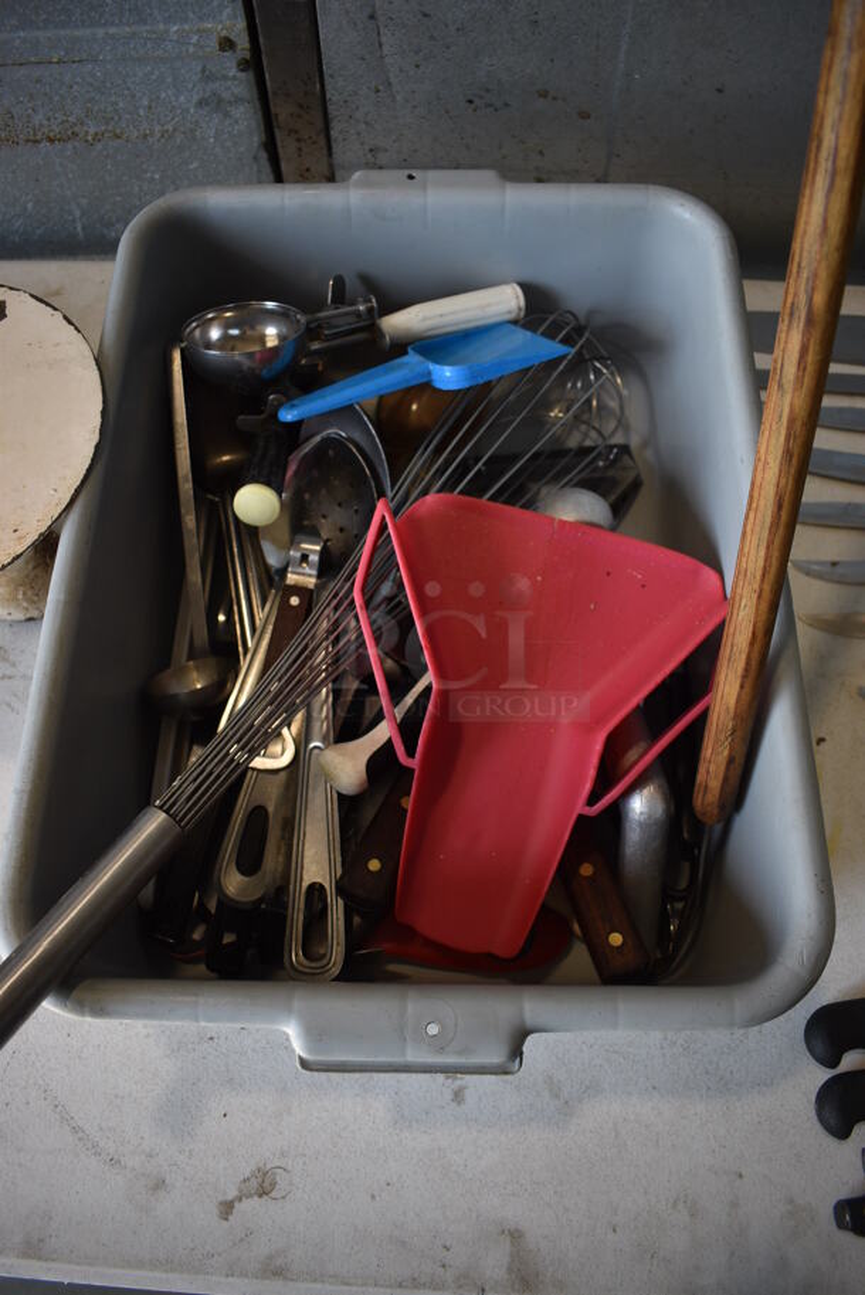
Query: Of the two, the point at (187, 897) and the wire whisk near (448, 460), which one is farther back?
Result: wire whisk near (448, 460)
Query: What depth does the camera see the red plastic scoop at? Answer in cm.
Result: 76.0
Query: What's the distance from my viewpoint to the blue plastic scraper? Answer in cm.
Result: 82.1
Query: Along the viewing direction, how far away is the point at (438, 1105)? Answer in cm.
Result: 73.0
Query: Estimate depth: the point at (61, 176). Answer in cm.
Result: 94.5
Query: I want to know how far the point at (634, 227) is from the camera. Answer in cm.
Result: 83.9
